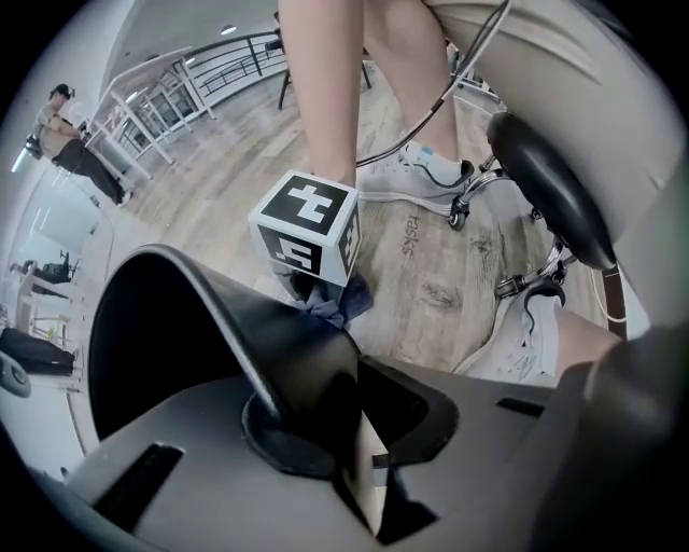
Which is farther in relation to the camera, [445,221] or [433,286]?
[445,221]

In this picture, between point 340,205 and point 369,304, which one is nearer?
point 340,205

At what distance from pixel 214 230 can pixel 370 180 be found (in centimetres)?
43.9

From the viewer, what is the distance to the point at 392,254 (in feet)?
1.014

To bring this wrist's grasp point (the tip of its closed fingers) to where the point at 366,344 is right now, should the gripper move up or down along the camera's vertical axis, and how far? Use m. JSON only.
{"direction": "down", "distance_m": 0.062}

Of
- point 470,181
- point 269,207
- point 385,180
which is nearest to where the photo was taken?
point 269,207

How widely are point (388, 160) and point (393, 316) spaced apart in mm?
310

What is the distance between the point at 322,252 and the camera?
11.3cm

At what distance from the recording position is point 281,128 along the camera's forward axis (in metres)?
0.553

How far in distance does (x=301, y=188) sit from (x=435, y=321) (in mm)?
284

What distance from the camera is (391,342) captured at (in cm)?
25.8

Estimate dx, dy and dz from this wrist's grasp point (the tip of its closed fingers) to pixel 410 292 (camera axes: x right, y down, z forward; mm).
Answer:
(111, -23, 172)

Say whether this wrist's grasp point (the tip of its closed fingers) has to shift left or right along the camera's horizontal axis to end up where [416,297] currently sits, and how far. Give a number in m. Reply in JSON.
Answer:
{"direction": "right", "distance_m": 0.120}

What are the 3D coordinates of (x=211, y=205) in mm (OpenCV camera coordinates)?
(-440, -233, 422)

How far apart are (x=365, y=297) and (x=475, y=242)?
280 mm

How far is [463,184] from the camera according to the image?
9.81 inches

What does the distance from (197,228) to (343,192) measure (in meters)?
0.545

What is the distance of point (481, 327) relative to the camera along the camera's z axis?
24.7cm

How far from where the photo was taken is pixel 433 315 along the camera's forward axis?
0.265m

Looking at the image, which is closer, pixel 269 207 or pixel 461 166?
pixel 269 207

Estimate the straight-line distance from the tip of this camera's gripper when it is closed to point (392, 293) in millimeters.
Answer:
192

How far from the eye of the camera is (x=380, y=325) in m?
0.269

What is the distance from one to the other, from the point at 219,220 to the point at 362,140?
1.734ft

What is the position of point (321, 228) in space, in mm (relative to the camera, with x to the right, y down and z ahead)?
(-16, -32, 106)

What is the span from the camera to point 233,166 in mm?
487

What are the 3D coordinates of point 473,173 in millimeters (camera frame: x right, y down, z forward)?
(242, -195, 230)

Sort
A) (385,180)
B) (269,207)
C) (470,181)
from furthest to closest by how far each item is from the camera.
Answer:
1. (385,180)
2. (470,181)
3. (269,207)
